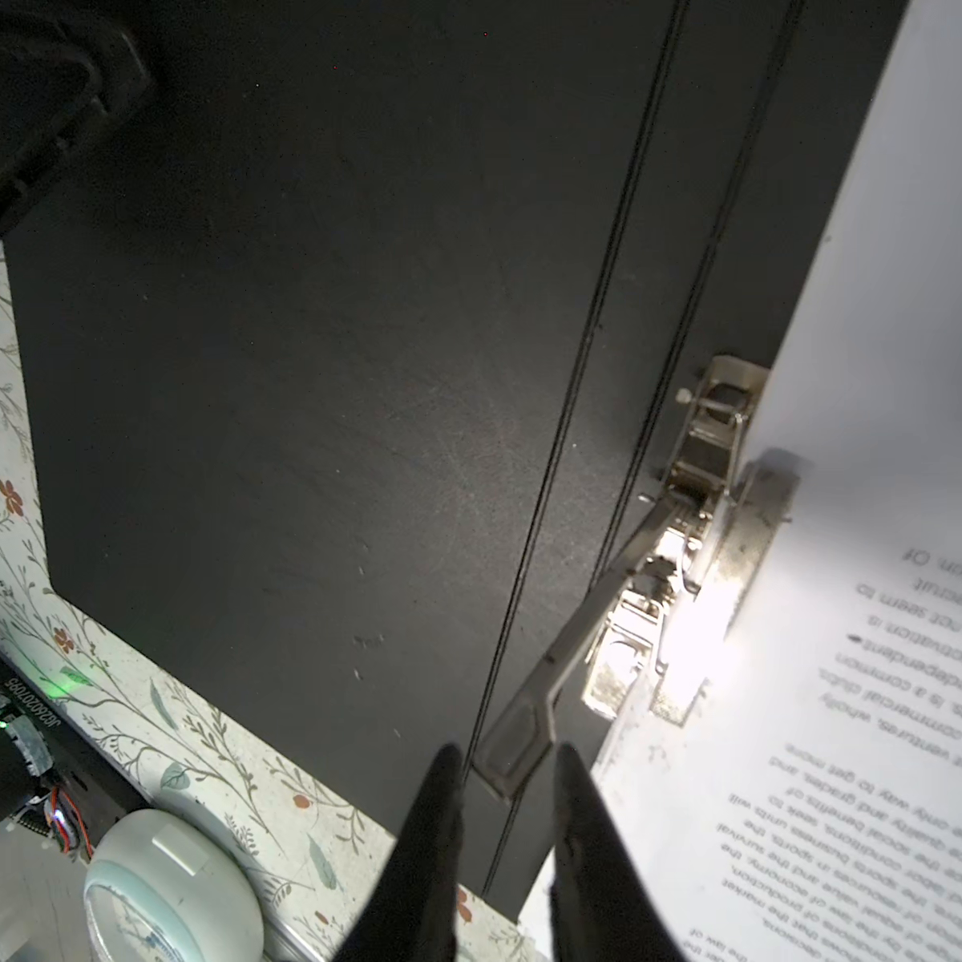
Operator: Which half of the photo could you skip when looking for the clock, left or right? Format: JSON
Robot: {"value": "right"}
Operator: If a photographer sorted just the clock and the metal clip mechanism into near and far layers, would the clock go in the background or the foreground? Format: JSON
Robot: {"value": "the background"}
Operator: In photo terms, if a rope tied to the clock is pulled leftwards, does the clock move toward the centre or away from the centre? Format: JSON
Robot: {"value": "away from the centre"}
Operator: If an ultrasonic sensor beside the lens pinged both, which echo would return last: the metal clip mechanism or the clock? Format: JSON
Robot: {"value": "the clock"}
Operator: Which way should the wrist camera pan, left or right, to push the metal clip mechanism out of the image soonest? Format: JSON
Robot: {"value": "left"}
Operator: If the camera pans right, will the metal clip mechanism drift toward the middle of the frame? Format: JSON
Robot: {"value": "yes"}
